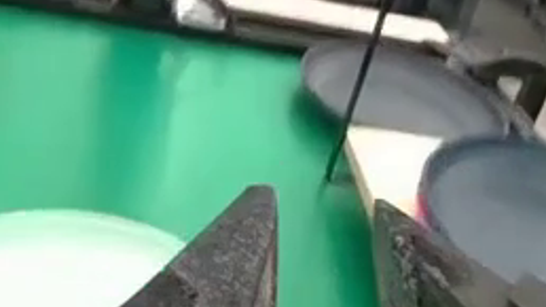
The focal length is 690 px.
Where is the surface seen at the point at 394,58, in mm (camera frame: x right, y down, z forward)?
(121, -96, 687)

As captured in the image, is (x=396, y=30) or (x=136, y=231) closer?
(x=136, y=231)

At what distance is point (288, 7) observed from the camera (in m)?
0.75

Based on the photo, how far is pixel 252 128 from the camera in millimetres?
546

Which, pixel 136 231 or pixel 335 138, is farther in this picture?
pixel 335 138

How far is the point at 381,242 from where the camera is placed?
99 mm

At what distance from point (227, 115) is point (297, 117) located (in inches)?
2.45

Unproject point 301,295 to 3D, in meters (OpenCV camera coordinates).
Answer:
(0.016, 0.081, 0.408)

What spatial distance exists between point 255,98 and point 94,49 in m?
0.15

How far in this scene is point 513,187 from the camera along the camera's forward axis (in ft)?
1.51

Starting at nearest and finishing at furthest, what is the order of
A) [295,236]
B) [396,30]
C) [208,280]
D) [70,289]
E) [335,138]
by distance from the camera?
[208,280]
[70,289]
[295,236]
[335,138]
[396,30]

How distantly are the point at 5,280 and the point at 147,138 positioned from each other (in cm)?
18.0

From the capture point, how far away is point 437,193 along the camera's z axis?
0.42 m

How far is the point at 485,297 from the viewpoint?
0.07 m

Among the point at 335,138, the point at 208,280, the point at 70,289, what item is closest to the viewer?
the point at 208,280

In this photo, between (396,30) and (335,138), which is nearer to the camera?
(335,138)

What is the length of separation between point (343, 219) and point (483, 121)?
0.736 feet

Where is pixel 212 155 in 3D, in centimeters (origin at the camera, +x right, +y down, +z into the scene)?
(-4.5, 0.1, 50.2)

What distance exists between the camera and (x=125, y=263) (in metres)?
0.37

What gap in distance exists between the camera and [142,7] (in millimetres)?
648

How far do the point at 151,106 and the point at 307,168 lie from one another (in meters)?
0.13

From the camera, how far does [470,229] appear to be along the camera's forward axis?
42.3 cm

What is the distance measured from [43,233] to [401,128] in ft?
1.12
